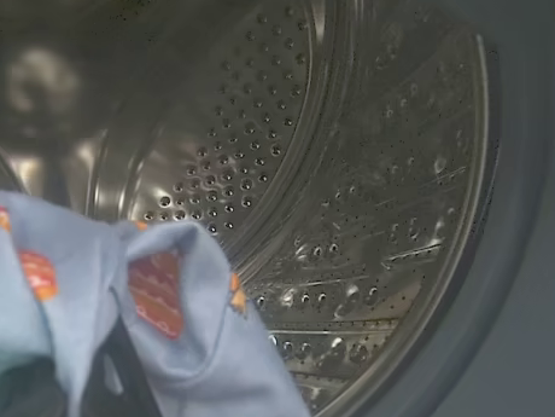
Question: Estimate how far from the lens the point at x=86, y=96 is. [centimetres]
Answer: 41.4 centimetres

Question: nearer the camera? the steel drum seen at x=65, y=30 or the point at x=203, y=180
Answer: The steel drum seen at x=65, y=30

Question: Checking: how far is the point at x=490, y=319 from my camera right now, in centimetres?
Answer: 23.8 centimetres

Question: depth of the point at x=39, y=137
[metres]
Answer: 0.409 metres

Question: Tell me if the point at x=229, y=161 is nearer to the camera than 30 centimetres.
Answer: No

